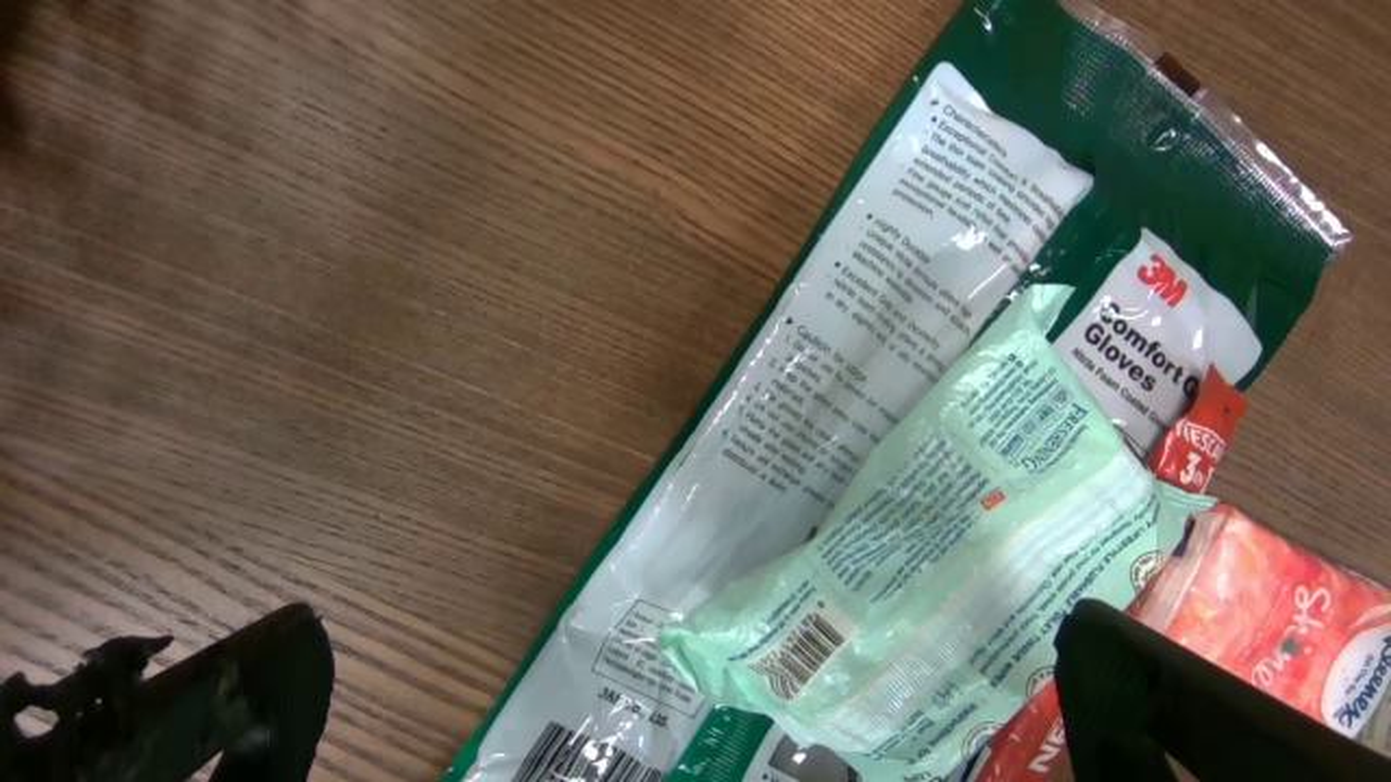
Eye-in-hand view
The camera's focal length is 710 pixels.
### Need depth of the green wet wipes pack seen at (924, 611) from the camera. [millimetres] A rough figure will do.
Approximately 163 millimeters

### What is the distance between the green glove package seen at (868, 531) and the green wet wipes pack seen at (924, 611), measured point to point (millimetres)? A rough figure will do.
Approximately 23 millimeters

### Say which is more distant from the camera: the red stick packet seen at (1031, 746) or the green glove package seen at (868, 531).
The red stick packet

